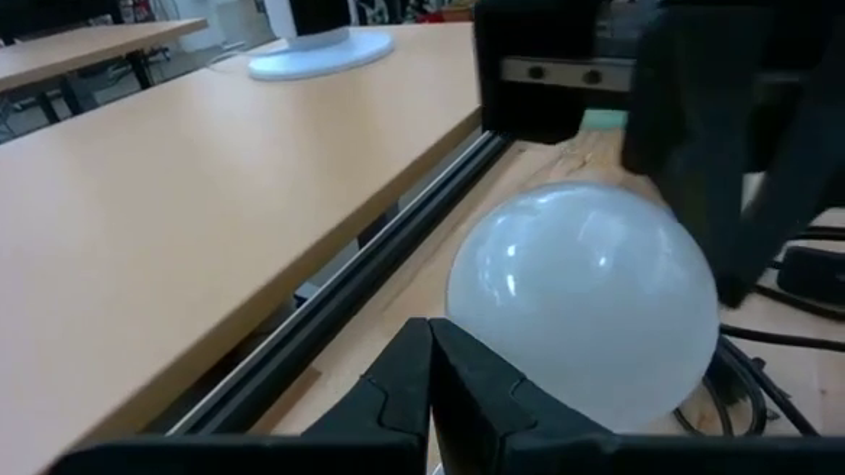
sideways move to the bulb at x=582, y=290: Right by 3.0 centimeters.
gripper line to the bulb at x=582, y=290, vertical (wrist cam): Up by 1.6 centimeters.
